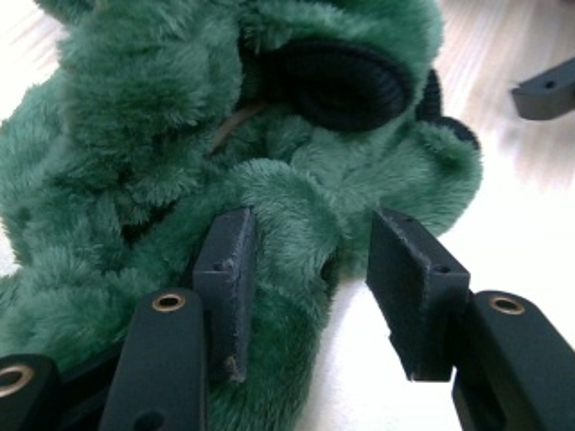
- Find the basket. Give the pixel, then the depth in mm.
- no basket in this image
